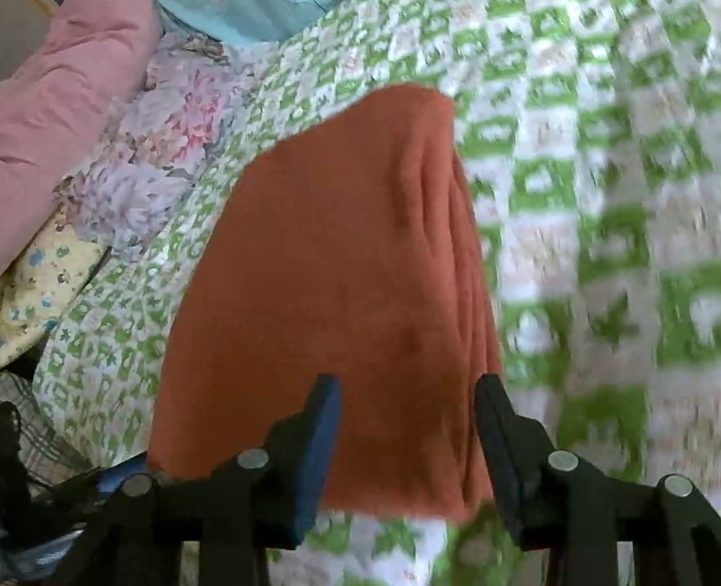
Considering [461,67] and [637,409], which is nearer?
[637,409]

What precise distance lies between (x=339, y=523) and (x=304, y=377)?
0.072 meters

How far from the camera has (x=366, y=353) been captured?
0.542 ft

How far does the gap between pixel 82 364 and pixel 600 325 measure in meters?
0.619

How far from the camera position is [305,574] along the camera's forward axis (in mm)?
159

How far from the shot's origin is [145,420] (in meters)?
0.332

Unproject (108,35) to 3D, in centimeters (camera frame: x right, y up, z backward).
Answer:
(-48.0, 45.9, -51.5)

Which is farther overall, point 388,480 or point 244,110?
point 244,110

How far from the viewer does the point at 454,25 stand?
32.2 centimetres

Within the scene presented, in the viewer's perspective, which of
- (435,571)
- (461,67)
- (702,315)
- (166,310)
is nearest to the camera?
(702,315)

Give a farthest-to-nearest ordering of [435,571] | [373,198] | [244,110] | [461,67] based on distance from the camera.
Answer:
[244,110] > [461,67] > [373,198] > [435,571]

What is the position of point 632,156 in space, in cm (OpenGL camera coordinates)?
(14.4, 7.3, -17.0)

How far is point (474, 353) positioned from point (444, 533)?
77 millimetres

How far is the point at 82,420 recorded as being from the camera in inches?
17.29

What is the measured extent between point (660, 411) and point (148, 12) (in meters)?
0.872

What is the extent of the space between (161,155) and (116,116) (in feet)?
0.474

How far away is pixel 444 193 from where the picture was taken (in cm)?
18.9

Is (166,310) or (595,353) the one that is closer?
(595,353)

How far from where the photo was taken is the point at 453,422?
0.130 m

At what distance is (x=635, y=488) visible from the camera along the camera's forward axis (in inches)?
2.50

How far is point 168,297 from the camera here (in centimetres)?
43.2

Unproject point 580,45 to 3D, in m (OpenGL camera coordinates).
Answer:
(0.168, 0.197, -0.237)

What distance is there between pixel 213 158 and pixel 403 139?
0.476 meters
